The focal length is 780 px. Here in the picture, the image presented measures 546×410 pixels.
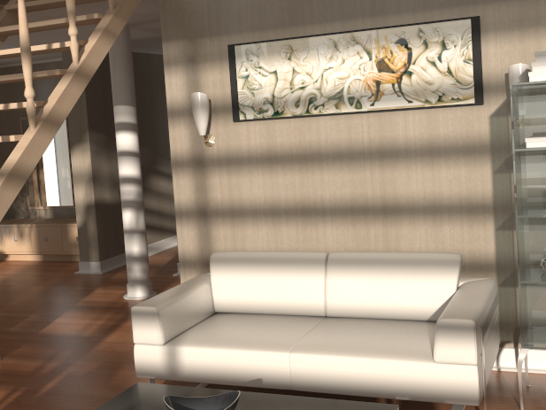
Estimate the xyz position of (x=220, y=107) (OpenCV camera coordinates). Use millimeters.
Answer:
(-337, -627, 5024)

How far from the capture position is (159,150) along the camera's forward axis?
31.0 feet

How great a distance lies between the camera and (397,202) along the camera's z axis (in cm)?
469

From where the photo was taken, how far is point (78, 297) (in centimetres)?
715

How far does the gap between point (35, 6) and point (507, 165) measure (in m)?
3.09

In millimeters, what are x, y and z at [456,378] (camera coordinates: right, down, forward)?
(811, 769, 3567)

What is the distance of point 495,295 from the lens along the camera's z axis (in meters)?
4.21

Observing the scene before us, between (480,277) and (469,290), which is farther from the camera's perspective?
(480,277)

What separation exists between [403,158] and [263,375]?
1.57 m

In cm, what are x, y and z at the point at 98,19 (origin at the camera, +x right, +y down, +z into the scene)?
(-104, -111, 459)

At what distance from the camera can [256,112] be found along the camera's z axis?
4.93 meters

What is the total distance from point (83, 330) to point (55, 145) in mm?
4141

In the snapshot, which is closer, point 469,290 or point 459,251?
point 469,290

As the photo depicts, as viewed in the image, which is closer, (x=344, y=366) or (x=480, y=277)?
(x=344, y=366)

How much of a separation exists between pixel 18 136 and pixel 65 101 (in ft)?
1.23

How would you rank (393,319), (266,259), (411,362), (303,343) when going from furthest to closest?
(266,259)
(393,319)
(303,343)
(411,362)

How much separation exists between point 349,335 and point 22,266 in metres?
5.96

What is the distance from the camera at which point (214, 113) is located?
5046 millimetres

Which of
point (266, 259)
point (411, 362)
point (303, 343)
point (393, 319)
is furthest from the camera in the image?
point (266, 259)

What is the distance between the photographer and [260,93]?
4.89m

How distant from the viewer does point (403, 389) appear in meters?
3.66

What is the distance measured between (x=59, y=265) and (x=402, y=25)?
5.67 meters

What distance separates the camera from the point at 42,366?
5.12 meters
